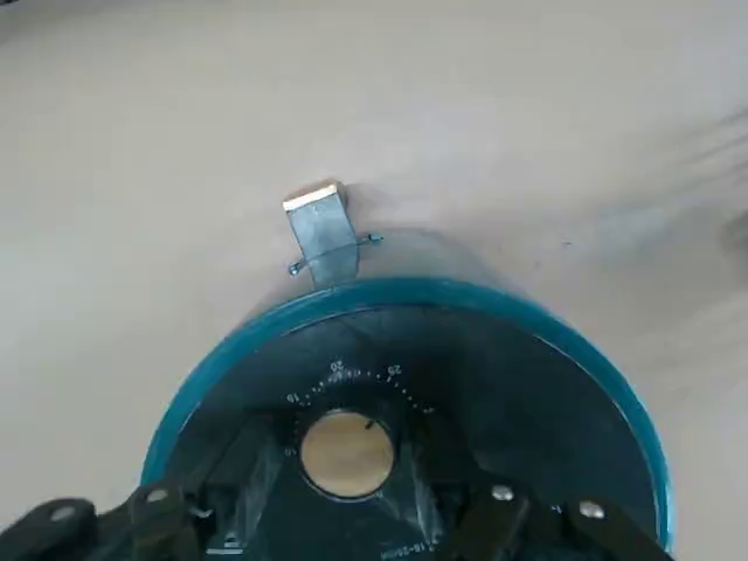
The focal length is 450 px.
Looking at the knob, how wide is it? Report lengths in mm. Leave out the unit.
30

